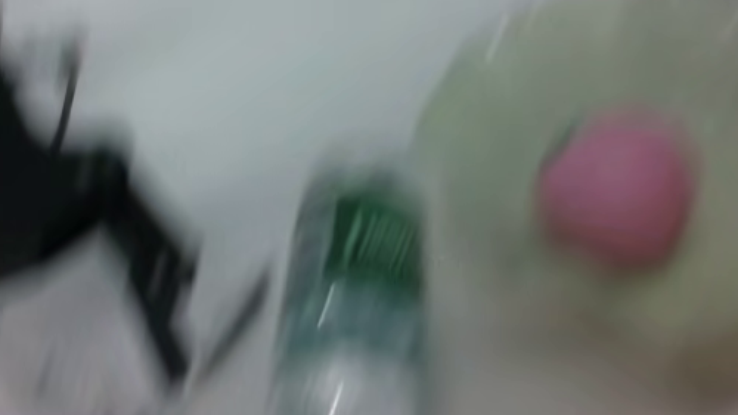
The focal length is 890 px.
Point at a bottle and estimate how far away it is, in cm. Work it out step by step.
Position in the image: (353, 338)
Opposite edges: (279, 312), (425, 312)
Size in pixels = 425 - 279 = 146 px
Real size ≈ 6.0 cm
Depth = focal length * real size / size in pixels = 890 * 6.0 / 146 = 36.6 cm
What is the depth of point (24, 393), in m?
0.412
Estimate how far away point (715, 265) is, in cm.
40.2
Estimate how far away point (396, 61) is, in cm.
57.3
